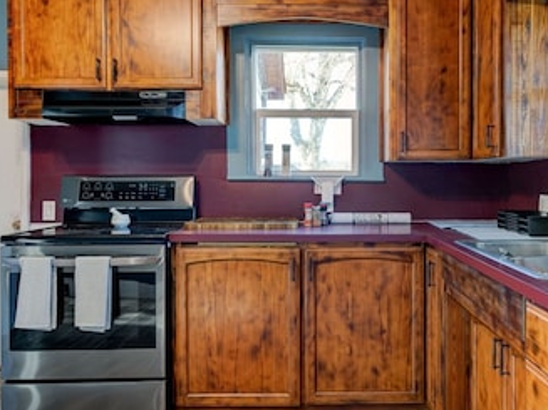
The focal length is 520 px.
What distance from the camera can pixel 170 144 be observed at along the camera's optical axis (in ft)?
10.5

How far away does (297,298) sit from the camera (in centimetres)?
253

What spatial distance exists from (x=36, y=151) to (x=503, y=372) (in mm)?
2834

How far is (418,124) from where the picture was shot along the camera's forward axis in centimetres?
264

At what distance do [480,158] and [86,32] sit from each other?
2115 mm

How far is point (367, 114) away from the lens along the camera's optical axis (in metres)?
3.04

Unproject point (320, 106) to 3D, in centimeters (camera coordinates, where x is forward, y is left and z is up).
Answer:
(310, -29, 60)

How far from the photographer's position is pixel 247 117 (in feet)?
10.2

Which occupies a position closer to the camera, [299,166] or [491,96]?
[491,96]

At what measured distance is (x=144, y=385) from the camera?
8.39 ft

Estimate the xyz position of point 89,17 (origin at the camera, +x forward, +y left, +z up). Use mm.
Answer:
(2765, 928, 965)

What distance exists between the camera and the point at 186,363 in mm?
2606

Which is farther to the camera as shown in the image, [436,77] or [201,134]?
[201,134]

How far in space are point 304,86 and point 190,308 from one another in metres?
1.44

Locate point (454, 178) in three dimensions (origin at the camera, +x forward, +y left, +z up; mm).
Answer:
(3030, -1095, 163)

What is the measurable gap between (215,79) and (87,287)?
1.19 metres

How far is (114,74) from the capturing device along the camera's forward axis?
109 inches

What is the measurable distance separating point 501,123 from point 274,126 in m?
1.36

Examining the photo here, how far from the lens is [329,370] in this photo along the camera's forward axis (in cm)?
254

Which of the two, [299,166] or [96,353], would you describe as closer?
[96,353]

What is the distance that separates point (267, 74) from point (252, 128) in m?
0.34
